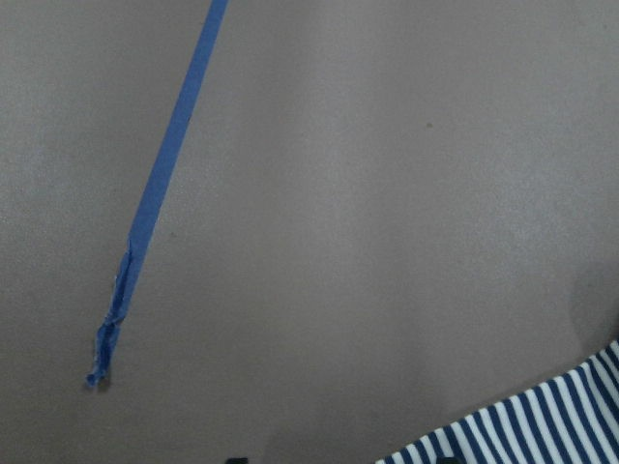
> the depth at pixel [71, 201]?
The depth is 20.3 cm.
> the depth at pixel [167, 417]?
The depth is 16.4 cm.
> the depth at pixel [333, 99]?
The depth is 22.8 cm.
